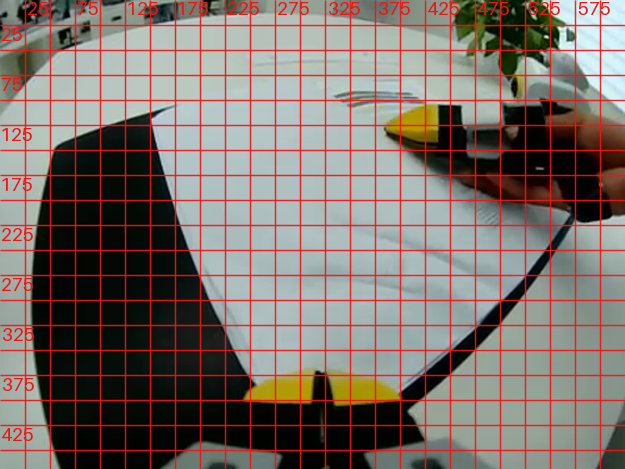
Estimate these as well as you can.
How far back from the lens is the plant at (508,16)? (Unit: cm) 52.9
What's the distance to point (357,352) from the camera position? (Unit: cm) 13.0
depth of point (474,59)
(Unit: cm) 86.8
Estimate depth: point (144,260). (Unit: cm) 15.1
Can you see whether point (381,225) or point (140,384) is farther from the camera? point (381,225)
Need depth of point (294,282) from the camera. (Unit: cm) 15.2
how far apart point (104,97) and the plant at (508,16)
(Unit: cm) 94.3
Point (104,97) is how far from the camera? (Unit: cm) 28.8
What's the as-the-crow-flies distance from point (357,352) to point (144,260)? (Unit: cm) 12.3
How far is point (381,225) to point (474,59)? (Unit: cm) 109.9
